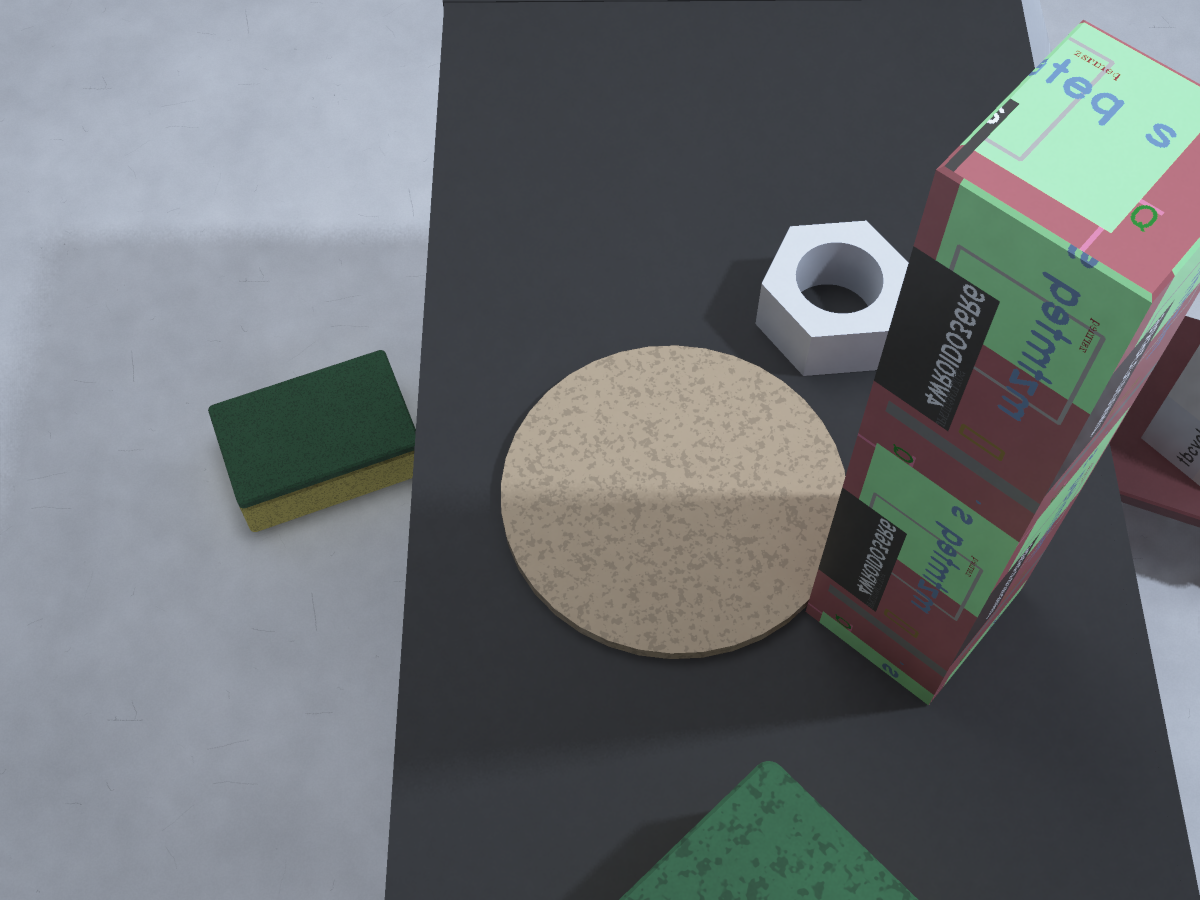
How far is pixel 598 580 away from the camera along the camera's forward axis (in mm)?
390

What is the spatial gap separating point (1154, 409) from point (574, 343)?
34.3cm

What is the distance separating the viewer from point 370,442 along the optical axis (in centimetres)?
69.3

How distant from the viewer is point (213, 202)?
2.637 ft

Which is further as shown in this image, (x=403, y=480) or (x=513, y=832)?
(x=403, y=480)

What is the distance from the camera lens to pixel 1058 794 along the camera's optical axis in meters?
0.365

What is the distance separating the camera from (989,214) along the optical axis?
23.3 cm

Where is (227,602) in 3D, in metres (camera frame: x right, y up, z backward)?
(-0.173, -0.071, -0.688)

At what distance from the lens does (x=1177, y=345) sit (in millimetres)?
677

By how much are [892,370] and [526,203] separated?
0.660ft

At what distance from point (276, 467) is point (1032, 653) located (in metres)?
0.403

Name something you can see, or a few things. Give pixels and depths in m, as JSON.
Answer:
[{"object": "box", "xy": [1014, 350], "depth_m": 0.252}, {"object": "sponge", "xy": [315, 440], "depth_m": 0.694}]

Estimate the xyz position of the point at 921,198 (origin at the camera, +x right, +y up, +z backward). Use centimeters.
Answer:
(9.9, 7.8, -45.7)

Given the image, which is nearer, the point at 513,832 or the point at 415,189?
the point at 513,832

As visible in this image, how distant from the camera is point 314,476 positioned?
26.93 inches

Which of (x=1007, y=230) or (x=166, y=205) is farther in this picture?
(x=166, y=205)

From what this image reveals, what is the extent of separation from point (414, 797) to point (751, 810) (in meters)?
0.088

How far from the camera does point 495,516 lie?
40.4 centimetres
